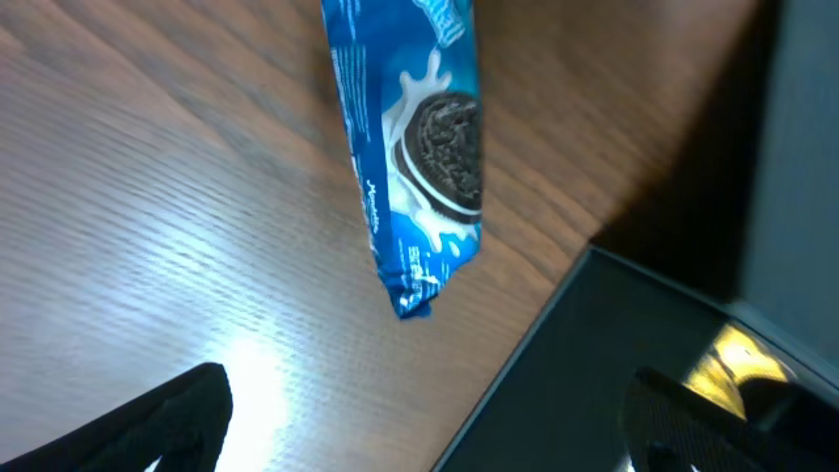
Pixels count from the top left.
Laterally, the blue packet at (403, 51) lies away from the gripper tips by 6 mm to the left.
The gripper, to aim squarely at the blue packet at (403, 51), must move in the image up.
